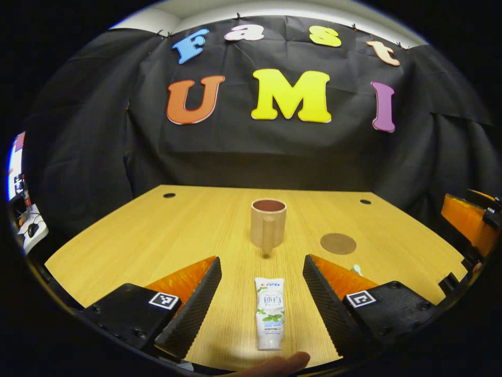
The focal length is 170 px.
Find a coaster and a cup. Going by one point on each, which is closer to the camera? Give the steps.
Coaster: pixel (338, 243), depth ≈ 34.9 cm
Cup: pixel (267, 223), depth ≈ 28.5 cm
Depths: 28.5 < 34.9
Closer to the camera: cup
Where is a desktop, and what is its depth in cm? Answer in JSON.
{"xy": [155, 236], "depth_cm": 32.8}
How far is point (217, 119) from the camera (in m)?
0.641
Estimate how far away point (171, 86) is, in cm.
57.9
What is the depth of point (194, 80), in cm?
58.4
